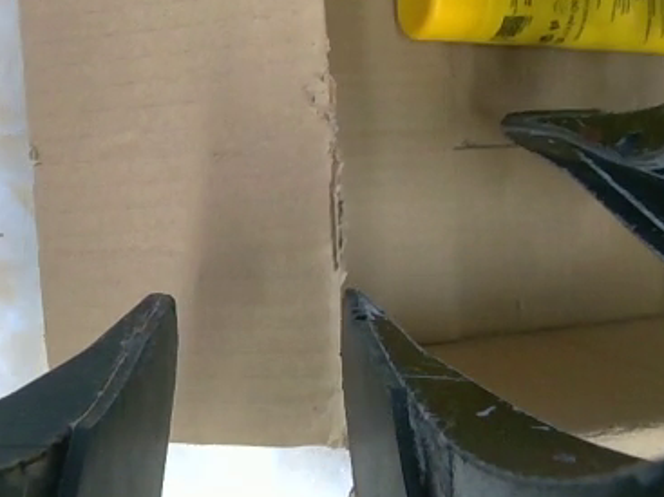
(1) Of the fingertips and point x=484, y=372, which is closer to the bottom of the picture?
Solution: point x=484, y=372
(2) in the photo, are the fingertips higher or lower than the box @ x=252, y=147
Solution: lower
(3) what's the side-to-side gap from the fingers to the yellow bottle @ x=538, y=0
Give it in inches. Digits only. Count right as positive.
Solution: 4.0
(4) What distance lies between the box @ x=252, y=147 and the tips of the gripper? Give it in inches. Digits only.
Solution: 1.7
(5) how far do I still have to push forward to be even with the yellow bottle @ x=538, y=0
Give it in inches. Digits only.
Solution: 5.6
